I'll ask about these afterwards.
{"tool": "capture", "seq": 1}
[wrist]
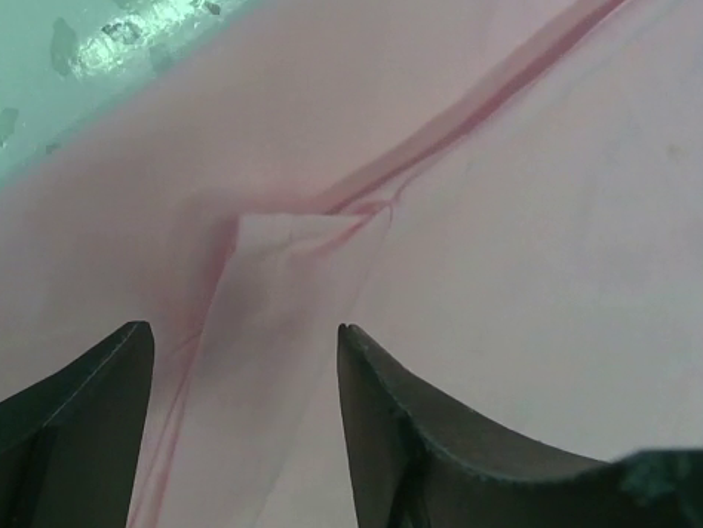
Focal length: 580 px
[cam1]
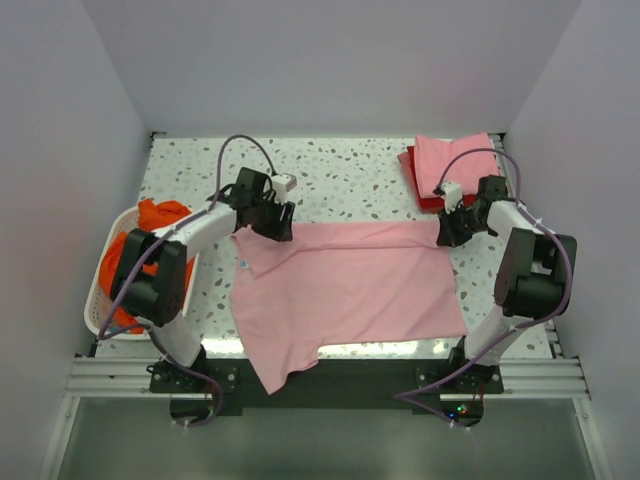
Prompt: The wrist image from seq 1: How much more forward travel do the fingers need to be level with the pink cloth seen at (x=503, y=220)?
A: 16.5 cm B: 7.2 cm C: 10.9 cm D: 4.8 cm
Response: B

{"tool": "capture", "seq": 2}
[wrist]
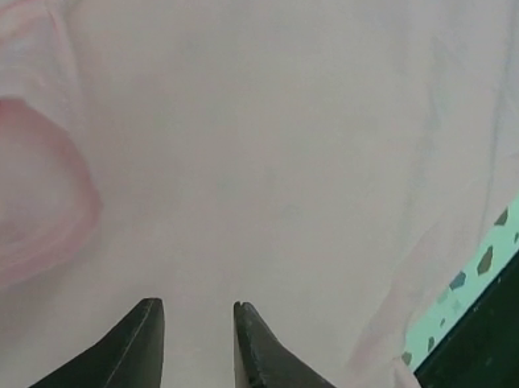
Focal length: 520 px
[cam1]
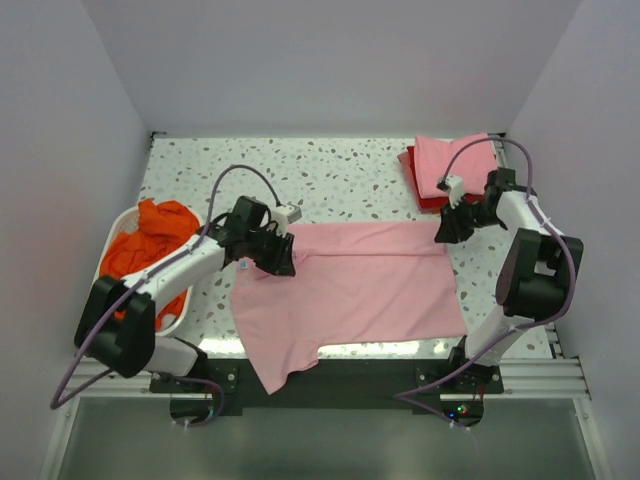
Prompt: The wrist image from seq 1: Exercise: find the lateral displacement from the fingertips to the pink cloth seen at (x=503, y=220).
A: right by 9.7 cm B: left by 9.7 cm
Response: A

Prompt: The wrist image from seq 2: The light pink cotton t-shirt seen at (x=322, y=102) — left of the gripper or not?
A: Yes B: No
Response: B

